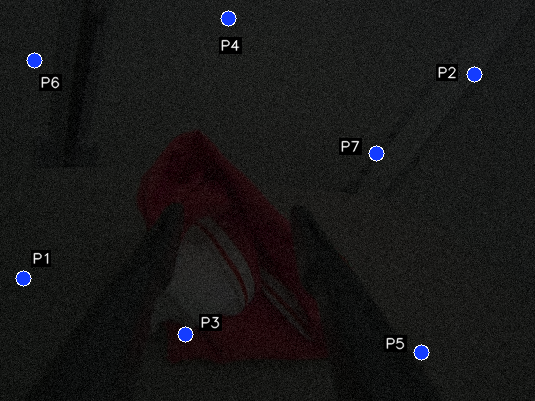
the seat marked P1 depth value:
0.18 m
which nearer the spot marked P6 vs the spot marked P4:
the spot marked P6
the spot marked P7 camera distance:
1.22 m
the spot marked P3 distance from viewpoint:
0.18 m
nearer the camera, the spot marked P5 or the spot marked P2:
the spot marked P5
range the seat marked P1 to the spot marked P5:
0.37 m
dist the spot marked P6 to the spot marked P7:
1.18 m
